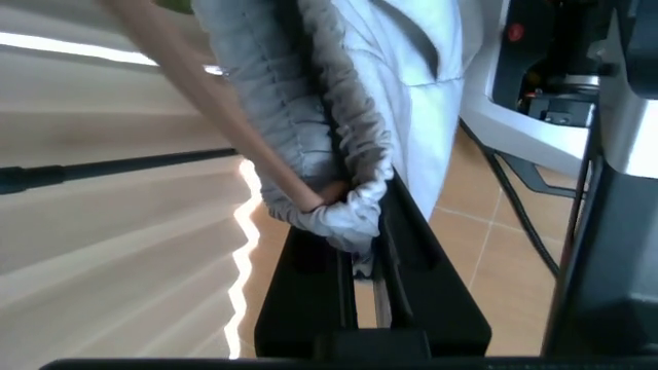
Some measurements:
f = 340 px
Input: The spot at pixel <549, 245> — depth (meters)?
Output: 0.856 m
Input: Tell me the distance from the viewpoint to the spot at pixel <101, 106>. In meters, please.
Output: 0.638 m
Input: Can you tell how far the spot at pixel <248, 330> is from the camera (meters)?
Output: 1.384 m
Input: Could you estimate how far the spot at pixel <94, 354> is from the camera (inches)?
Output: 27.6 in
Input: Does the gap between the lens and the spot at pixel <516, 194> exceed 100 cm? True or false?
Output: false
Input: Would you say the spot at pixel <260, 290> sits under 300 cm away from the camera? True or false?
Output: true
